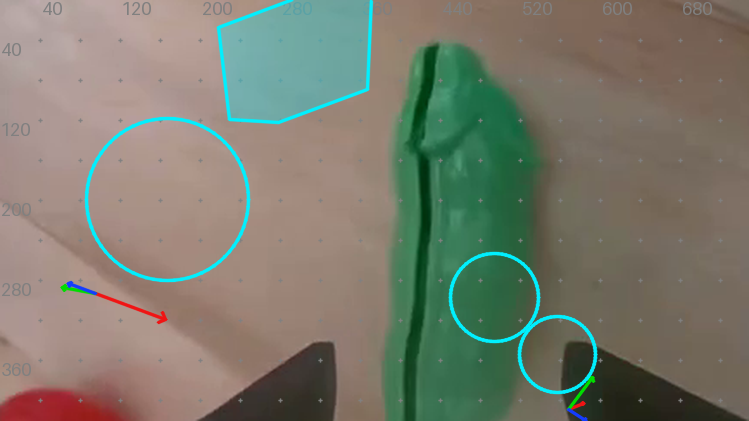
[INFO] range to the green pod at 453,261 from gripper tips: 0.9 inches
